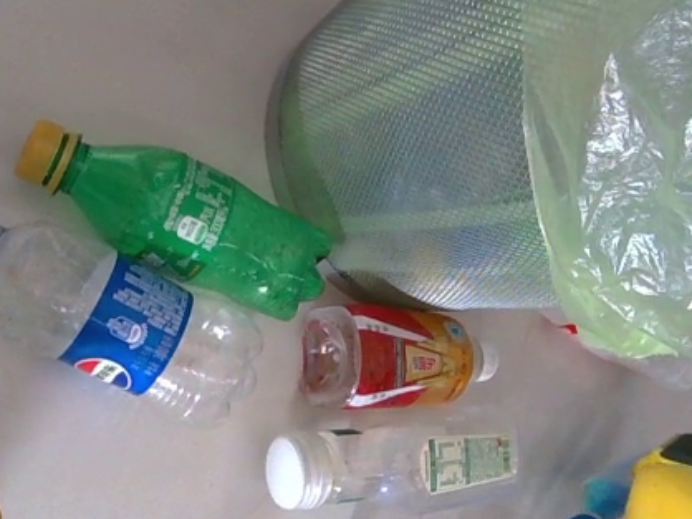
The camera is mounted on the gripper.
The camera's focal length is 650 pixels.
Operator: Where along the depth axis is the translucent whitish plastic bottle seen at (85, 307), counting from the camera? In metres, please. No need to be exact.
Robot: Around 0.28 m
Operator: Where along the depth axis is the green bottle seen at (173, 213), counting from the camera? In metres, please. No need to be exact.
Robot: Around 0.30 m
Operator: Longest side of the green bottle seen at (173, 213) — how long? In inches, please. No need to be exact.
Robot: Around 6 in
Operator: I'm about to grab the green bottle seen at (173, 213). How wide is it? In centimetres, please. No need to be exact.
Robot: Around 5 cm
